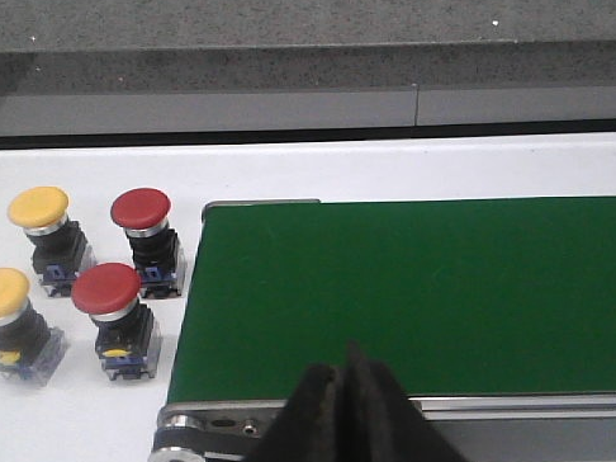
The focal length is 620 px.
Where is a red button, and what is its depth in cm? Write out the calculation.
Pixel: (141, 208)
Edges: (112, 208), (169, 208)
Apparent span = 169 - 112 = 57 px
True span: about 3.7 cm
Depth = focal length * true span / apparent span = 620 * 3.7 / 57 = 40.2 cm
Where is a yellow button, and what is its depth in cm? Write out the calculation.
Pixel: (39, 206)
Edges: (9, 207), (66, 207)
Apparent span = 66 - 9 = 57 px
True span: about 3.6 cm
Depth = focal length * true span / apparent span = 620 * 3.6 / 57 = 39.2 cm
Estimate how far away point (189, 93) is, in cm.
54.7
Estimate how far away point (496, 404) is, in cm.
31.3
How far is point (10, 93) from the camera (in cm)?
54.6
